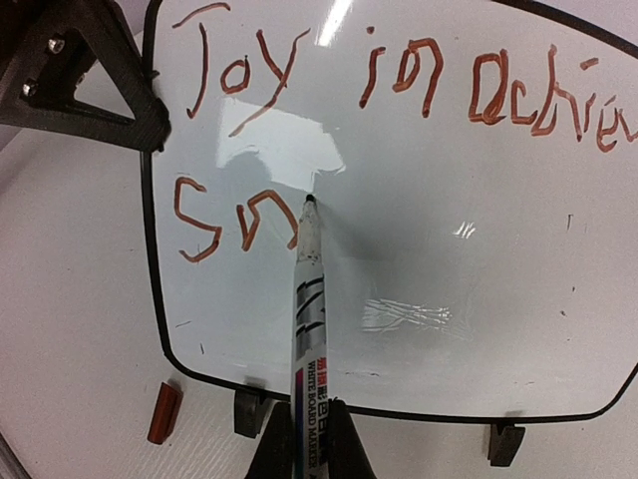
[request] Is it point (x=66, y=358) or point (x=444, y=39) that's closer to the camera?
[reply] Point (x=444, y=39)
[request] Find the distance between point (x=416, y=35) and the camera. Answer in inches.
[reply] 4.2 in
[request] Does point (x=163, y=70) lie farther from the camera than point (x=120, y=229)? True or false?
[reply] False
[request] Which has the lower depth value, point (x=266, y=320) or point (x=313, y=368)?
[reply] Point (x=313, y=368)
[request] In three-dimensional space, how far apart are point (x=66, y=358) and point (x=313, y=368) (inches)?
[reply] 9.4 in
